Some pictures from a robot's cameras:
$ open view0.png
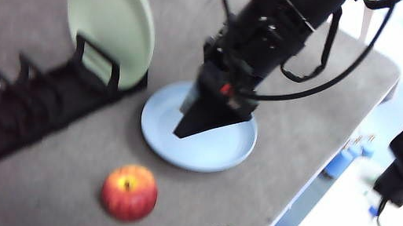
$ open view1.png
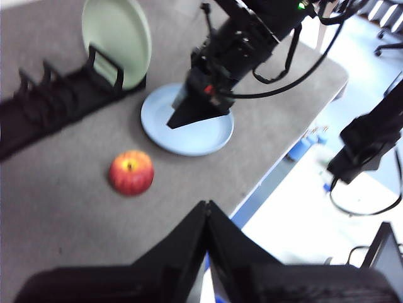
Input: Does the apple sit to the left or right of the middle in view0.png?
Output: left
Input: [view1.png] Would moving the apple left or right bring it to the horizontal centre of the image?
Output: right
